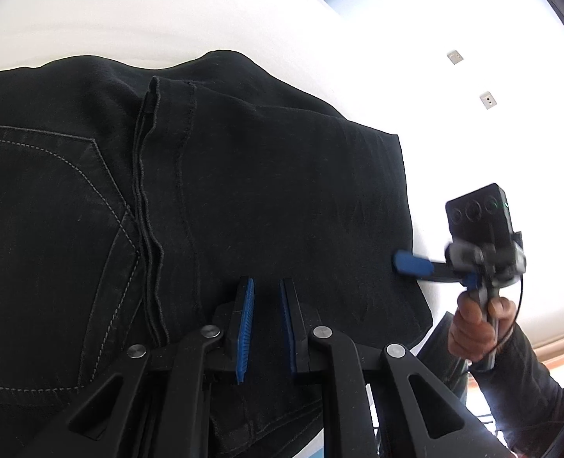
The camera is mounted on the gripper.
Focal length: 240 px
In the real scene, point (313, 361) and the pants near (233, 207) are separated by 8.4 centimeters, point to point.
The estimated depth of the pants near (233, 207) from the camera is 12.2 centimeters.
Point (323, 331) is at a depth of 7.6 centimeters.
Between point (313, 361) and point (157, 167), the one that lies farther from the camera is point (157, 167).
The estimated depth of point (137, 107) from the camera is 9.8 centimeters.
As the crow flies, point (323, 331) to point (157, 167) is 10.1 centimeters.
